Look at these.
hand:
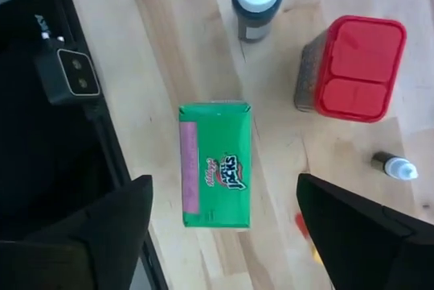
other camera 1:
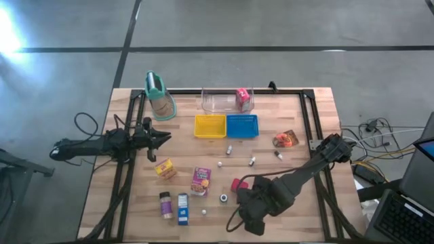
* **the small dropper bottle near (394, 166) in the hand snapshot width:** 18 mm
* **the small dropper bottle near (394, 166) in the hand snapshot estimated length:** 43 mm
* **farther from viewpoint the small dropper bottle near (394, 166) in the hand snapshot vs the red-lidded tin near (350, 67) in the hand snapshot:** the small dropper bottle
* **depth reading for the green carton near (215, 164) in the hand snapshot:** 147 mm
